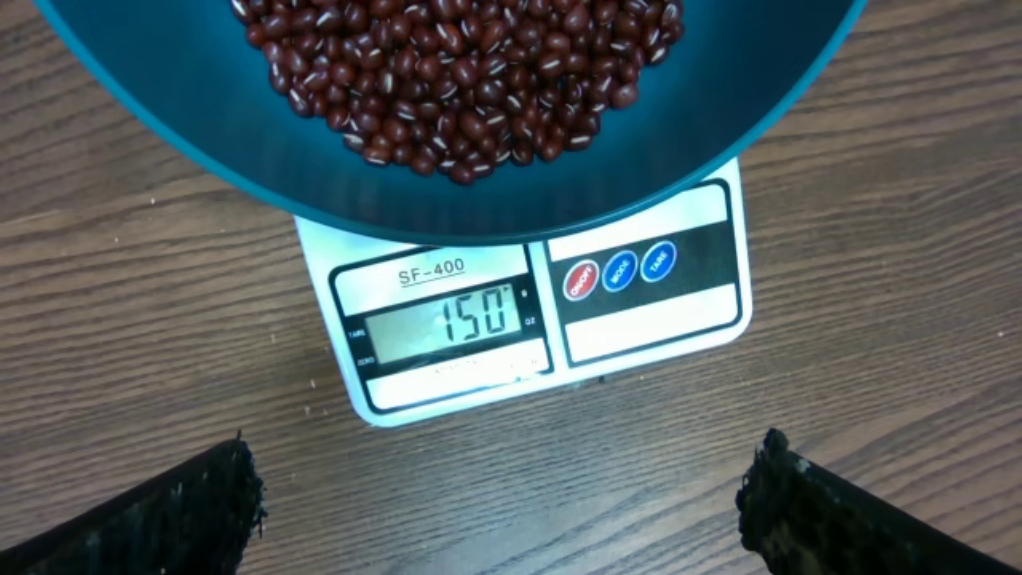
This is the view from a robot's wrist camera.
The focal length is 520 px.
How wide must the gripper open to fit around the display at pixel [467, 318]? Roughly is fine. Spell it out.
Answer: seventeen millimetres
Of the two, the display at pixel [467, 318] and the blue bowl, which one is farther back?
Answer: the display
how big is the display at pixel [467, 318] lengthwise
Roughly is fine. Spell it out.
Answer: fifty-two millimetres
